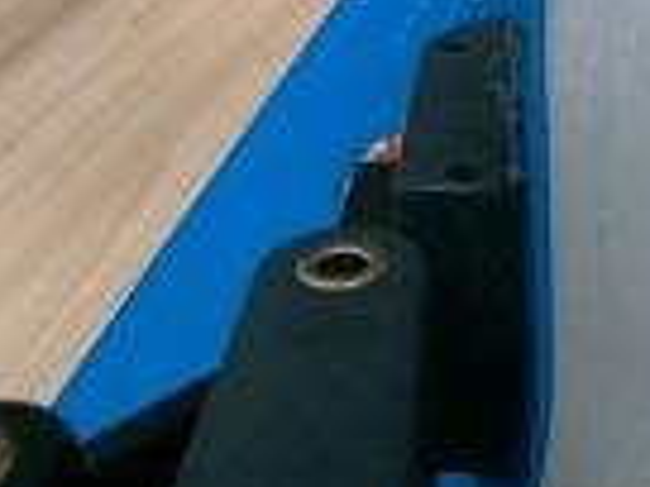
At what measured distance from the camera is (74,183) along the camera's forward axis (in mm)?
323

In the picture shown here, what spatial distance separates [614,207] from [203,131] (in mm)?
250

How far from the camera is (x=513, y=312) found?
83 mm

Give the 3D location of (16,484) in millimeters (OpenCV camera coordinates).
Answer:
(-17, 13, 65)

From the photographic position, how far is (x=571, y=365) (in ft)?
0.256

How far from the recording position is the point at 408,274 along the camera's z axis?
7.6 cm

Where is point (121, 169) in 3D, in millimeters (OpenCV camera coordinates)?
(-57, -22, 320)

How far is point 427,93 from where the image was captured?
3.82 inches

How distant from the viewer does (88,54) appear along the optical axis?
364 mm

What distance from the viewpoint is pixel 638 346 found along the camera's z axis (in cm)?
7.9

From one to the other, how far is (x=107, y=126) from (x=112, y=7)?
0.209ft

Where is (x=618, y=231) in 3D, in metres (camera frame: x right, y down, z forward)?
(0.022, -0.001, 0.077)

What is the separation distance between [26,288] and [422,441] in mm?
253

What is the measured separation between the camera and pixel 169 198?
305mm

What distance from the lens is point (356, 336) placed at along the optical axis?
0.232 ft
